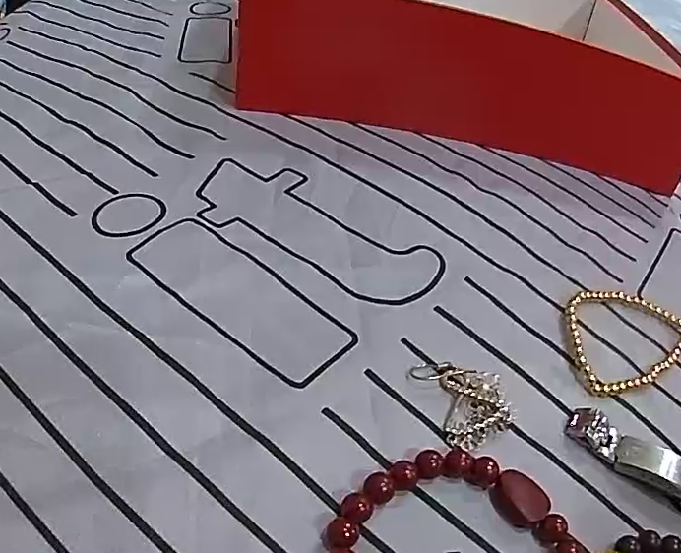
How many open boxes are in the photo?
There is one open box.

farther from camera: the silver watch @ (x=666, y=467) or the red box @ (x=458, y=49)?
The red box

Report the depth value at the point at (x=230, y=346).
16.9 centimeters

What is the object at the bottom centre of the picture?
It is a bracelet made of dark red beads.

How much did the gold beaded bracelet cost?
I can't tell its price from the photo.

Depth to the point at (x=364, y=21), please.
23.8 centimeters

For this photo, is the point at (x=345, y=427) or the point at (x=447, y=336) closer to the camera?
The point at (x=345, y=427)

